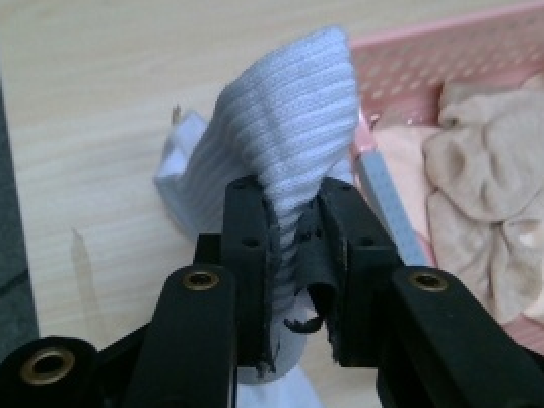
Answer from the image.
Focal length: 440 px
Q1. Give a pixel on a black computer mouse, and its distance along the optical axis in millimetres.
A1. no black computer mouse visible

Q2. Point to a white sock.
A2. (291, 141)

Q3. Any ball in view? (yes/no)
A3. no

Q4. Where in the image do you see the pink basket, and how far from the camera (in millimetres)?
A4. (518, 39), 302mm

